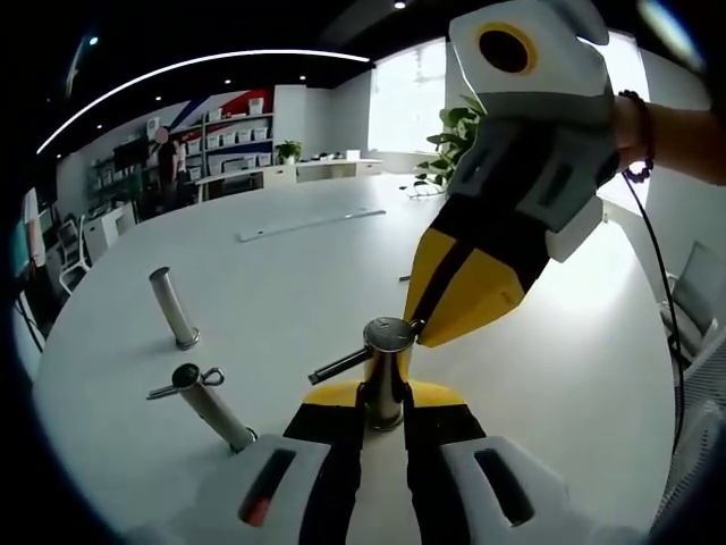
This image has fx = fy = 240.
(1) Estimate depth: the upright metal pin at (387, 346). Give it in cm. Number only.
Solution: 8.3
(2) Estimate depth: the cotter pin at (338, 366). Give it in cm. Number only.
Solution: 8.4
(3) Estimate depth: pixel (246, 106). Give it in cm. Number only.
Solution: 359.4
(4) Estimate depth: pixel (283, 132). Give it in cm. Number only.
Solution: 421.0
